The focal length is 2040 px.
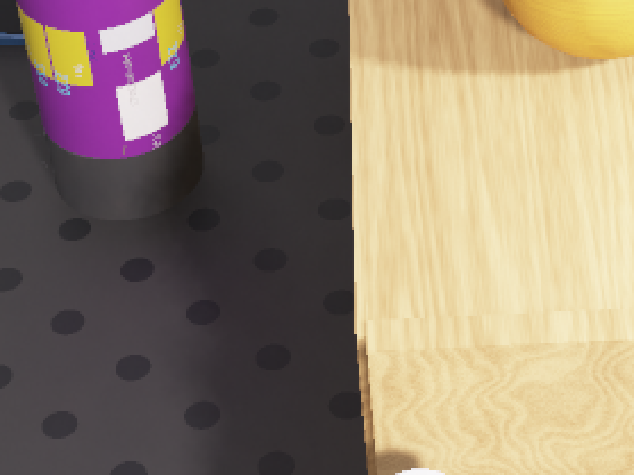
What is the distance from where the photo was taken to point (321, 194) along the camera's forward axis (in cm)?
99.9

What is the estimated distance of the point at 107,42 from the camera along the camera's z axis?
3.021 ft

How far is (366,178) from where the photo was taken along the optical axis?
0.731 meters

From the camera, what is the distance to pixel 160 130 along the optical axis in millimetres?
967

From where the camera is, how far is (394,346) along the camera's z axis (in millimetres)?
669

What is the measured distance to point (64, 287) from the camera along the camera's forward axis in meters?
0.964
